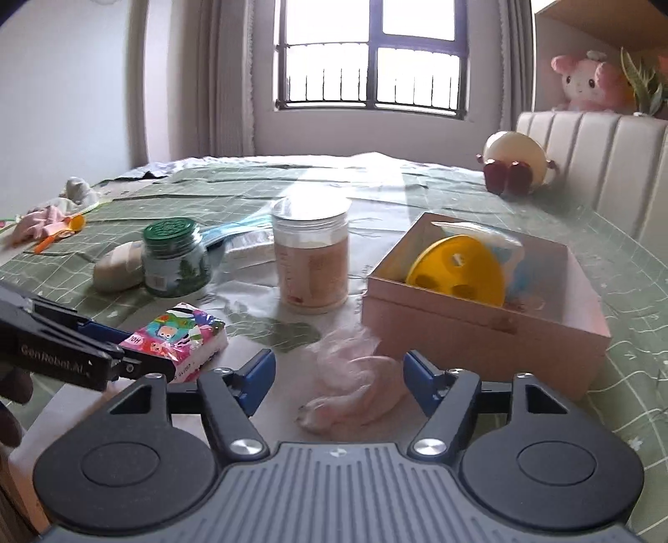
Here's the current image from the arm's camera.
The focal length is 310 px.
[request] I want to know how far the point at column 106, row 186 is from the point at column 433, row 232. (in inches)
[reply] Around 49.5 in.
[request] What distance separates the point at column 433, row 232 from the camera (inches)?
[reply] It's about 14.0 in away.
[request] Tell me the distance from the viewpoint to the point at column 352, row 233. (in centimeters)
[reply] 47.0 cm.
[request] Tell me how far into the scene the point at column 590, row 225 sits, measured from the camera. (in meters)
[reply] 0.579 m or so.
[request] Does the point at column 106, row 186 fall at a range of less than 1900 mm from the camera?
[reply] Yes.
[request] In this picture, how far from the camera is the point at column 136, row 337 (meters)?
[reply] Depth: 0.196 m.
